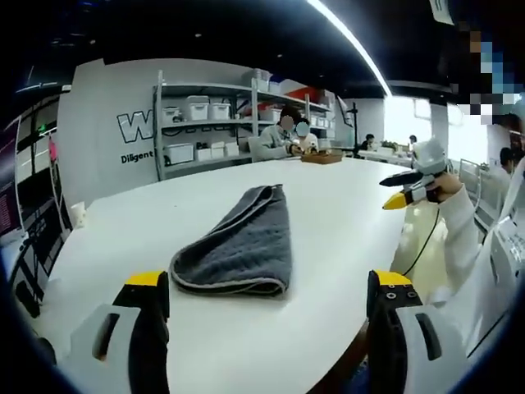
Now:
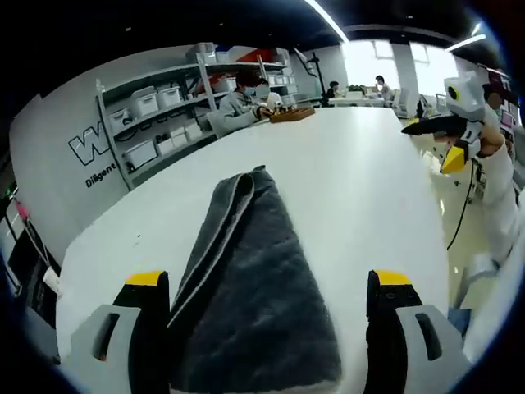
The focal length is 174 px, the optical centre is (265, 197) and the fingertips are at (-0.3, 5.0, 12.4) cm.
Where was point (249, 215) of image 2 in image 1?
[263, 210]
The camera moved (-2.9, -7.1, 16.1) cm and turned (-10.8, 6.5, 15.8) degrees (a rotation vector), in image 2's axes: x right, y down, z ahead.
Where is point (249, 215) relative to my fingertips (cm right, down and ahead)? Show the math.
Same point in image 1: (263, 210)
Lens distortion: small
Corrected for the turn = (263, 210) rotated by (10.8, -6.5, -15.8) degrees = (242, 180)
Shift in y = 180 - 215 = -35 px
Pixels from centre = 180 - 197 = -17 px
Depth = (focal length * move down - pixels from centre * move ahead) / shift = (174 * (-7.1) - (-17) * 16.1) / (-35) = (-1235.4 - (-273.7)) / (-35) = -961.7 / (-35) = 27.5 cm
Right of the camera = (x - centre x) * depth / focal length = (249 - 265) * 27.5 / 174 = -2.5 cm
Down from the camera = (y - centre y) * depth / focal length = (215 - 197) * 27.5 / 174 = 2.8 cm
Offset = (right, down, depth) - fingertips = (-2.5, 2.8, 27.5) - (-0.3, 5.0, 12.4) = (-2.2, -2.2, 15.1) cm
If I closed now, would that point be between the fingertips? no
